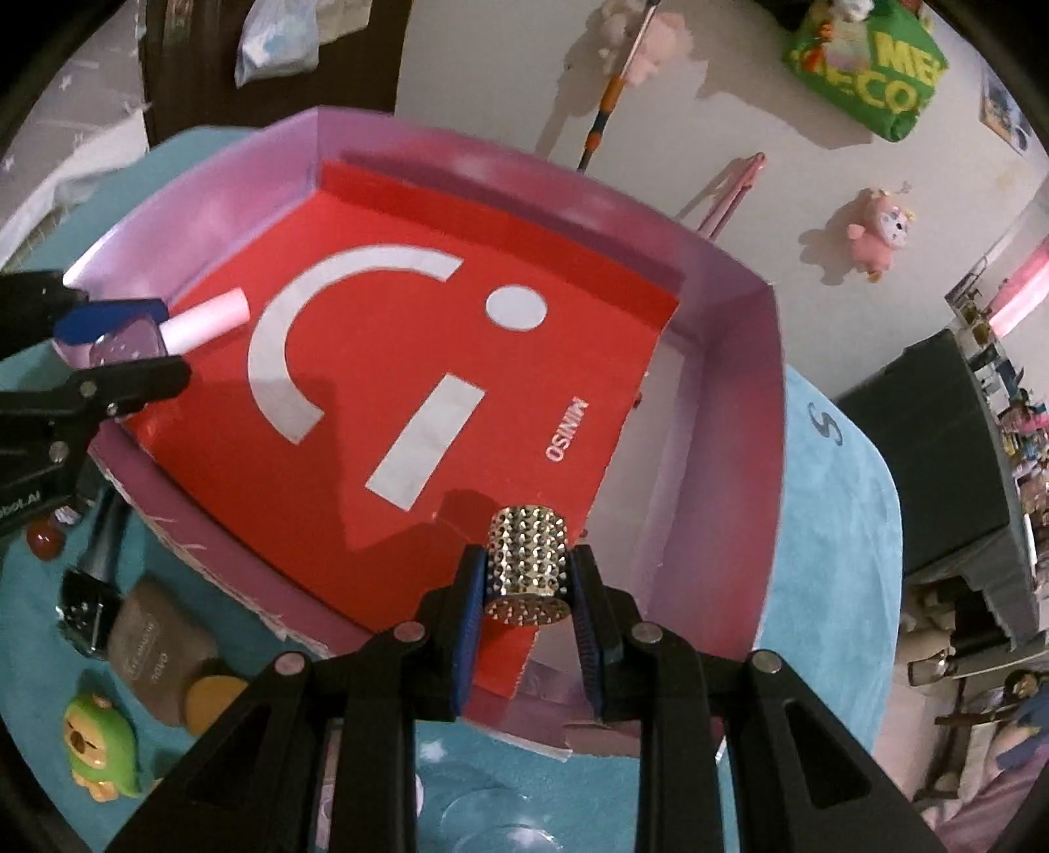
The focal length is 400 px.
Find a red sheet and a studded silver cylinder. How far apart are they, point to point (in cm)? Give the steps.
Red sheet: pixel (377, 338), depth ≈ 18.0 cm
Studded silver cylinder: pixel (526, 584), depth ≈ 10.5 cm
Difference in the image plane ≈ 11.6 cm
Depth difference = 18.0 - 10.5 = 7.5 cm
Distance = √(difference in the image plane² + depth difference²) = √(11.6² + 7.5²) = 13.8 cm
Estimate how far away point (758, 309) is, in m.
0.178
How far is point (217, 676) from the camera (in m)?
0.092
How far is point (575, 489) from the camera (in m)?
0.169
